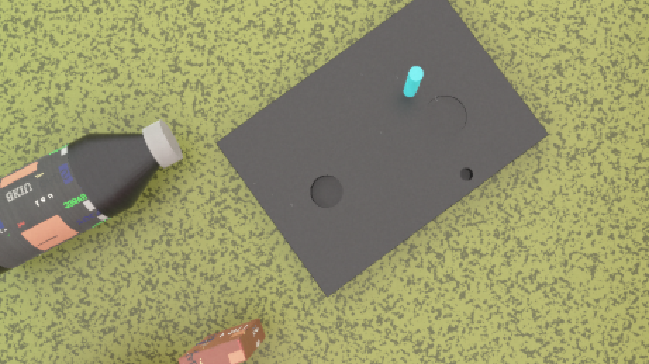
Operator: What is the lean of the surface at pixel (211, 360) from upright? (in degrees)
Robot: 90 deg
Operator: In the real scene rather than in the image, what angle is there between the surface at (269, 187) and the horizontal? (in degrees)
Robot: 0 deg
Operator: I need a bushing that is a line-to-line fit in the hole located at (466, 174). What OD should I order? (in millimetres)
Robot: 9 millimetres
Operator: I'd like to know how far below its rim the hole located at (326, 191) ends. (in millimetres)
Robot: 14 millimetres
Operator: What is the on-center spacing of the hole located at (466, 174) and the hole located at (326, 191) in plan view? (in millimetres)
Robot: 97 millimetres
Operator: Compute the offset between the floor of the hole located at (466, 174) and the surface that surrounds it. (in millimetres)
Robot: 14 millimetres
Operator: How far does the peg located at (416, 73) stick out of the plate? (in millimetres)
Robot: 65 millimetres
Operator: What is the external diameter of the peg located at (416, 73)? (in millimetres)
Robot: 9 millimetres
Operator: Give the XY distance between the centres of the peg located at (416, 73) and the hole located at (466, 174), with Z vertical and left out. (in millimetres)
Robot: 70 millimetres
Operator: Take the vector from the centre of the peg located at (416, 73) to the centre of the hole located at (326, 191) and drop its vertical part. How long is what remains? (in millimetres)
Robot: 91 millimetres
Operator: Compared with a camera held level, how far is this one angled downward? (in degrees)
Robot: 86 deg
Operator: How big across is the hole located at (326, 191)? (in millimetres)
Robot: 23 millimetres
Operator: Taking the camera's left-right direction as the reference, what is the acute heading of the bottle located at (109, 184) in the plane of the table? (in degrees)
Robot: 27 deg
